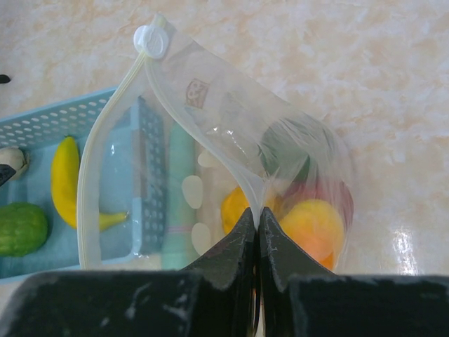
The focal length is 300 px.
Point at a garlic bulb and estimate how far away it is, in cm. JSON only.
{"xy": [8, 156], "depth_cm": 43.5}
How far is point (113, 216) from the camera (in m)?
0.39
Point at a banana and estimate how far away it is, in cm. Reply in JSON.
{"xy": [66, 158], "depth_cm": 42.2}
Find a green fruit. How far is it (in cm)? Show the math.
Position in the image: (12, 229)
Edge pixels: (11, 203), (11, 255)
Apparent size = 255 - 203 = 52 px
Actual size: about 7.0 cm
Depth = focal length * actual size / apparent size = 300 * 7.0 / 52 = 40.4 cm
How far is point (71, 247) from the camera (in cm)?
41.7
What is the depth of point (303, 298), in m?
0.03
